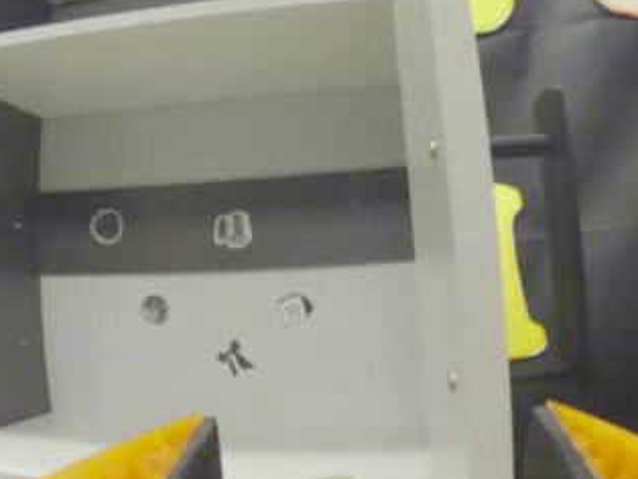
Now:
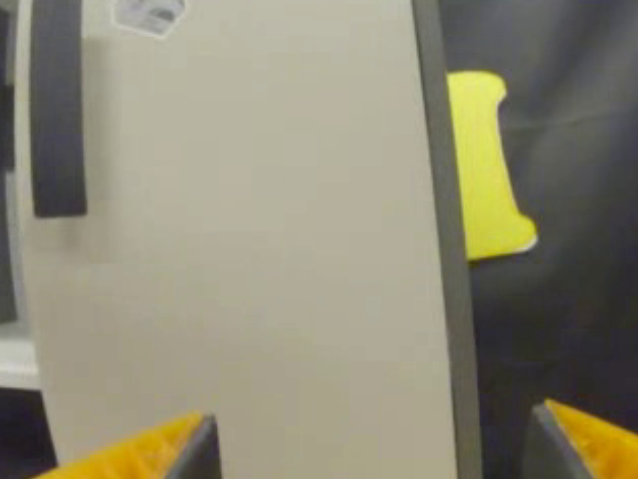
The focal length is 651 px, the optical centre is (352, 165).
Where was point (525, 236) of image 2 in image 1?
[535, 341]
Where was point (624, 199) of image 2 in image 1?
[631, 306]
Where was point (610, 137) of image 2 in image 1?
[619, 247]
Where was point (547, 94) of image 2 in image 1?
[560, 206]
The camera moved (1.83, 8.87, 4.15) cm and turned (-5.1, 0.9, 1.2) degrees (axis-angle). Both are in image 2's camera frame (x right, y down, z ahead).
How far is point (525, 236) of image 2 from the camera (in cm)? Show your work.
Same point in image 1: (535, 341)
Lens distortion: too large to triangulate
Estimated depth ≈ 88.7 cm
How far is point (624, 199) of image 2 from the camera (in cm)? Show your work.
Same point in image 1: (631, 306)
Lens distortion: too large to triangulate
Estimated depth ≈ 87.8 cm
